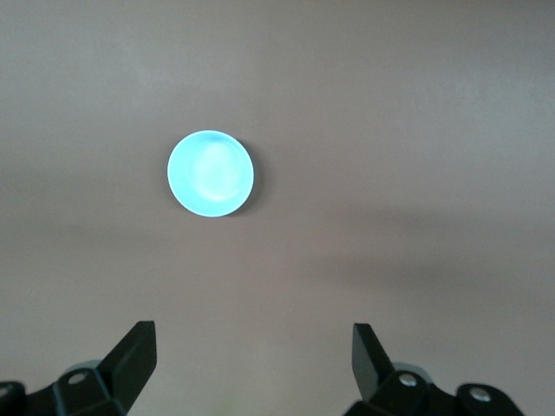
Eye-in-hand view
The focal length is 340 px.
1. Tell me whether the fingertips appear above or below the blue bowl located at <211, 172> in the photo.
Below.
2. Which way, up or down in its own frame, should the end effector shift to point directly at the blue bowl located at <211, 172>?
Up.
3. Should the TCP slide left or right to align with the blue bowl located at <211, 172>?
Left.
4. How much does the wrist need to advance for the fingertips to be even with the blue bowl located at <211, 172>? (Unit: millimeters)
Roughly 351 mm.
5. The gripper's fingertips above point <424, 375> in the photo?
Yes.
